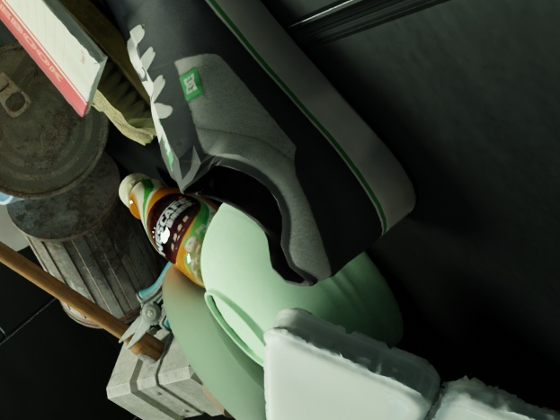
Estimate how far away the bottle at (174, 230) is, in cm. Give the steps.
Opposite edges: (127, 175), (203, 286)
Physical span ≈ 11.1 cm
Span in pixels = sqrt((203 - 127)^2 + (286 - 175)^2) = 135 px
Focal length ≈ 820 px
Depth = focal length * physical span / span in pixels = 820 * 11.1 / 135 = 67.4 cm
